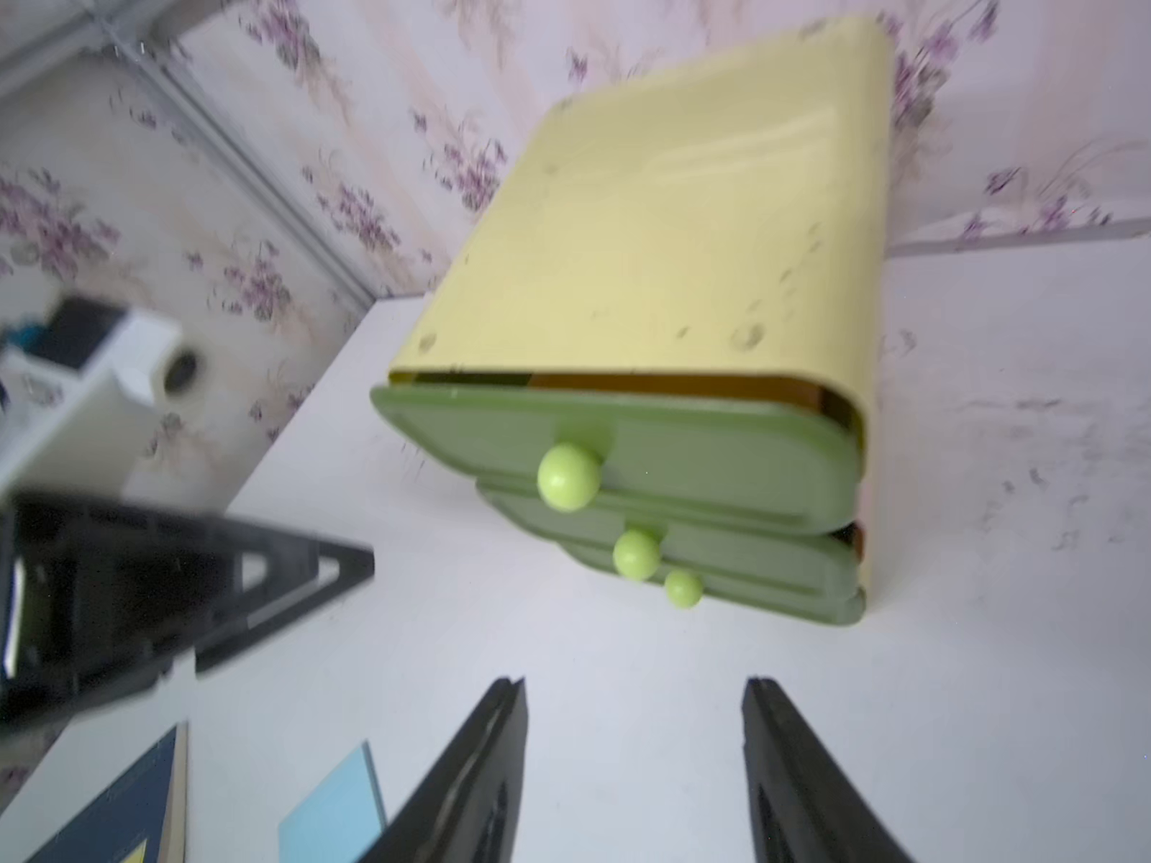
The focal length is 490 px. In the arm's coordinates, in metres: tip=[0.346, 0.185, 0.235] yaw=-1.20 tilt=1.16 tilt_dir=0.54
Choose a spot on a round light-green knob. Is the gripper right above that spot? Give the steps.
Round light-green knob: at (568, 472)
Going straight down, the gripper lands at: (776, 791)
Offset right in the picture ≈ -0.036 m
Offset up in the picture ≈ 0.079 m
Picture right, in the arm's axes = (cos(yaw), sin(yaw)) = (cos(-1.20), sin(-1.20)) = (0.362, -0.932)
Picture up, in the arm's axes = (-sin(yaw), cos(yaw)) = (0.932, 0.362)
Move = offset right × picture right + offset up × picture up = -0.036 × (0.362, -0.932) + 0.079 × (0.932, 0.362) = (0.061, 0.062) m
Target = tip + move = (0.346, 0.185) + (0.061, 0.062) = (0.407, 0.247) m
Distance to move = √(0.061² + 0.062²) = 0.087 m
Lined up (within 0.02 m)? 0.087 ≥ 0.02, so no
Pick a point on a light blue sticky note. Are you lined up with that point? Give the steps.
Light blue sticky note: at (333, 825)
Going straight down, the gripper lands at: (776, 791)
Offset right in the picture ≈ -0.307 m
Offset up in the picture ≈ -0.015 m
Picture right, in the arm's axes = (cos(yaw), sin(yaw)) = (cos(-1.20), sin(-1.20)) = (0.362, -0.932)
Picture up, in the arm's axes = (-sin(yaw), cos(yaw)) = (0.932, 0.362)
Move = offset right × picture right + offset up × picture up = -0.307 × (0.362, -0.932) + (-0.015) × (0.932, 0.362) = (-0.125, 0.281) m
Target = tip + move = (0.346, 0.185) + (-0.125, 0.281) = (0.221, 0.466) m
Distance to move = √((-0.125)² + 0.281²) = 0.308 m
Lined up (within 0.02 m)? 0.308 ≥ 0.02, so no
